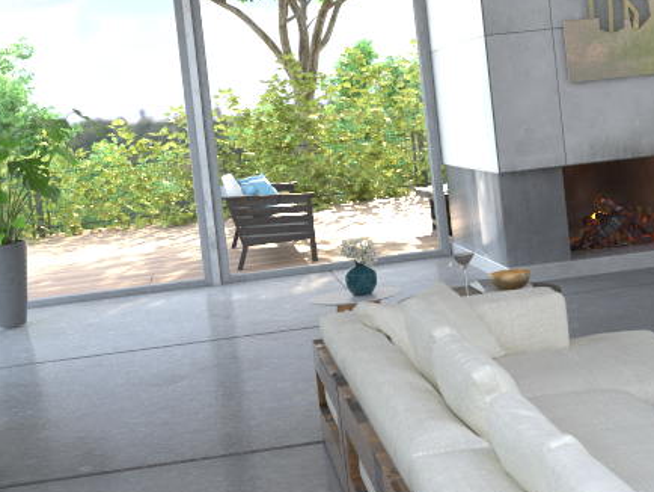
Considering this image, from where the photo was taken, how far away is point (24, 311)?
9.88 m

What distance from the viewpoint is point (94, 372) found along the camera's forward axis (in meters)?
7.67

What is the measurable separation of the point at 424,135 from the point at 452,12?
4.85 ft

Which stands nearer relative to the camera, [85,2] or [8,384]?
[8,384]

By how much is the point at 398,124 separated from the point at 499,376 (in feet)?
26.2

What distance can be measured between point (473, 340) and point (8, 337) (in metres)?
5.19

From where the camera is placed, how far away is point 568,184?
11.2m

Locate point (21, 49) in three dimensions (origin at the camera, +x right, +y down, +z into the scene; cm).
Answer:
(-245, -159, 1078)

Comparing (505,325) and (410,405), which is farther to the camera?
(505,325)

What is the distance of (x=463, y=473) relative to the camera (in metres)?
2.87

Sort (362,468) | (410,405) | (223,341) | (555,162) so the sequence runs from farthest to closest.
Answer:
(555,162) → (223,341) → (362,468) → (410,405)

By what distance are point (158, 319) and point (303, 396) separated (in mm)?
3267

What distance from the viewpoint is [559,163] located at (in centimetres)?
910

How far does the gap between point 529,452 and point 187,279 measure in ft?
28.2

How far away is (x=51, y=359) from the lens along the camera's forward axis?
8252 mm

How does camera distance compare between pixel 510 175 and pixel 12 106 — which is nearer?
pixel 510 175

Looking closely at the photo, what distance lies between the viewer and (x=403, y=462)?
3215 millimetres

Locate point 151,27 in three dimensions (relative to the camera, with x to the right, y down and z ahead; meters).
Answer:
(-1.43, -1.78, 10.87)

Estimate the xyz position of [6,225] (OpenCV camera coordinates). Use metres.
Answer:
(-2.29, -0.15, 9.70)

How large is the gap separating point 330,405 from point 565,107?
4598mm

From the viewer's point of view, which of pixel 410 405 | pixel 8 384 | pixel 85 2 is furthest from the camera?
pixel 85 2

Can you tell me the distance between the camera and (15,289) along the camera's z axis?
385 inches

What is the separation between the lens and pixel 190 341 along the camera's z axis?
27.3 ft
